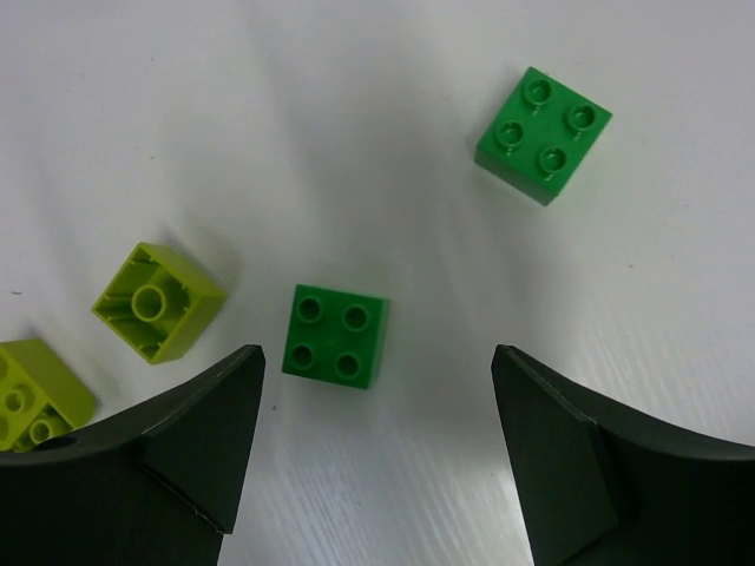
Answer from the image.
### Grasp planning: width of the green brick located at (546, 126)?
Somewhere near 3.1 centimeters.

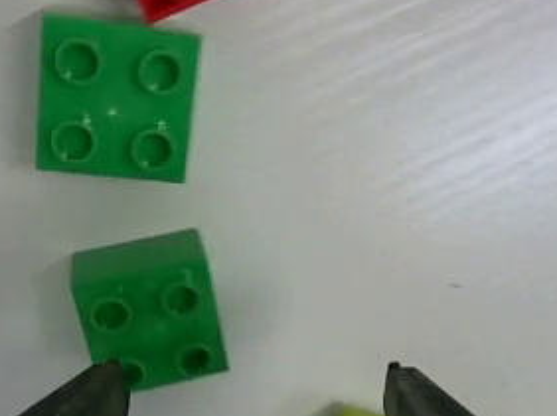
### Grasp planning: width of the green studded plastic brick located at (115, 81)?
Somewhere near 3.1 centimeters.

